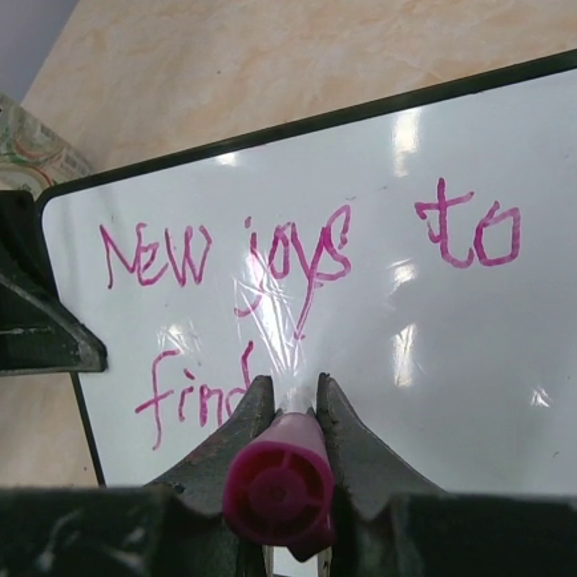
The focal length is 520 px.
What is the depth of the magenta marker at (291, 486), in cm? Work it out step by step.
True size ≈ 1.3 cm
Opposite edges: (225, 486), (334, 486)
Size in pixels = 334 - 225 = 109 px
Depth = focal length * true size / size in pixels = 520 * 1.3 / 109 = 6.2 cm
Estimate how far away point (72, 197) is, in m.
0.260
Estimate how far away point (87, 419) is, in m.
0.297
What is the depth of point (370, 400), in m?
0.213
